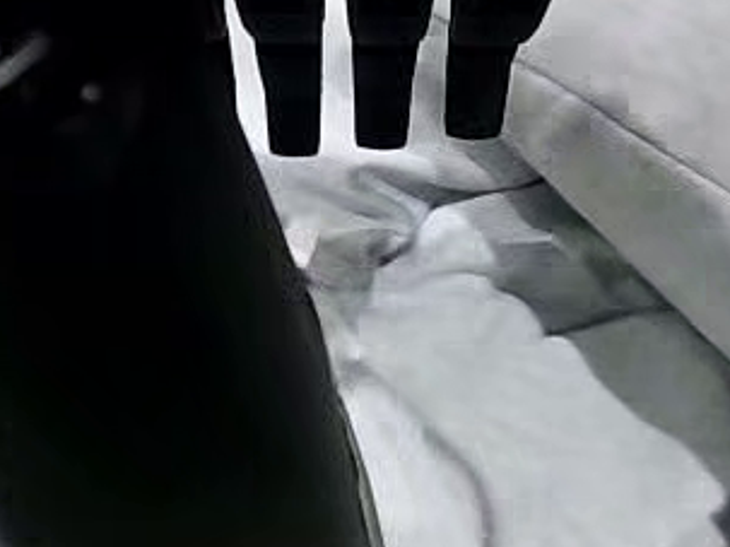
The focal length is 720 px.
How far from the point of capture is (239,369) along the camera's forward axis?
0.085 m

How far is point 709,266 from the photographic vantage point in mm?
198

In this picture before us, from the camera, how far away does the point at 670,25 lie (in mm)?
220

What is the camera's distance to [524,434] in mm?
215

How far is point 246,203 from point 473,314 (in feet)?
0.564

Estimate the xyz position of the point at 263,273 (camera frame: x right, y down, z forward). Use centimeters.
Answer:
(-1.2, 0.0, 8.4)

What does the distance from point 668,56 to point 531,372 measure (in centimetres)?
10.2

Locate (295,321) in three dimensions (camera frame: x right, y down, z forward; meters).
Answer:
(-0.009, 0.006, 0.092)

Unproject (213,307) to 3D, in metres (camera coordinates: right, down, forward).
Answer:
(-0.016, 0.004, 0.079)

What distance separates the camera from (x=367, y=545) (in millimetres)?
122

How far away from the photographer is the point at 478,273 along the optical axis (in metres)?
0.251

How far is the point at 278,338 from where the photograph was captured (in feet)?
0.291

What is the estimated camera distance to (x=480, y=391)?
224mm

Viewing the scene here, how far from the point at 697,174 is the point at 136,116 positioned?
165 mm

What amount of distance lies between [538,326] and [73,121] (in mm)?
197

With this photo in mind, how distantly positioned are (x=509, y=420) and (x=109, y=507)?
0.149 metres

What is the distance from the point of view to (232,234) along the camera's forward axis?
77 mm
